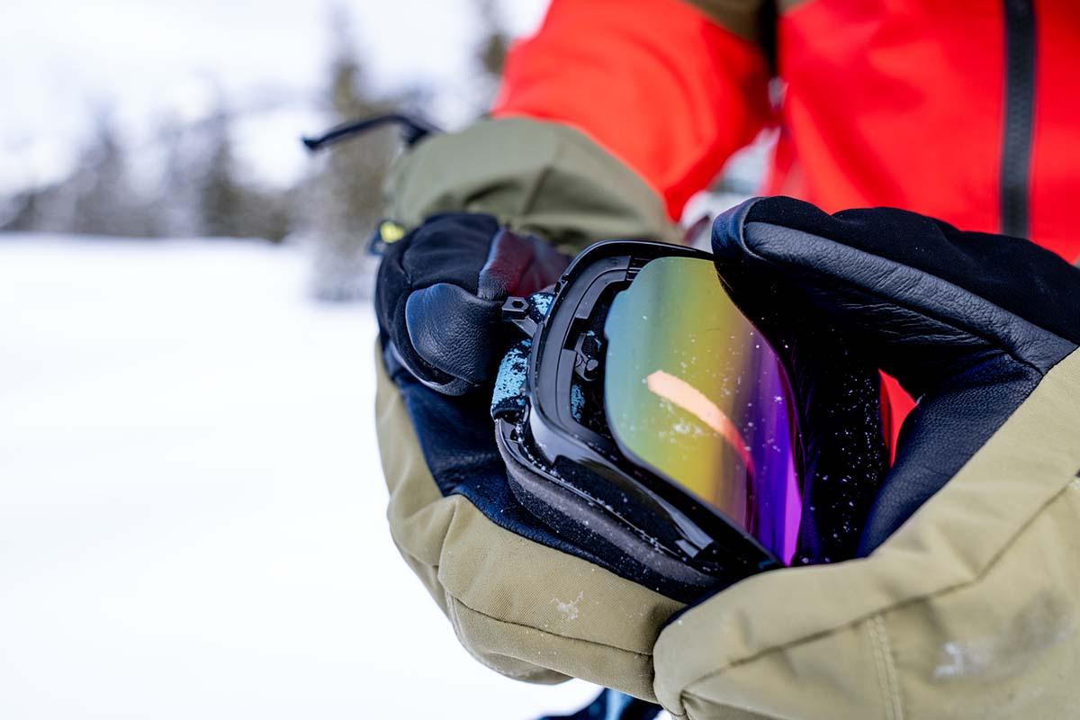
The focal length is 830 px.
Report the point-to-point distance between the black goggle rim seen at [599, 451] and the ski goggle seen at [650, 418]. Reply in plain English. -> Straight-line distance, the black goggle rim seen at [599, 451] to the ski goggle seen at [650, 418]: 0.8 in.
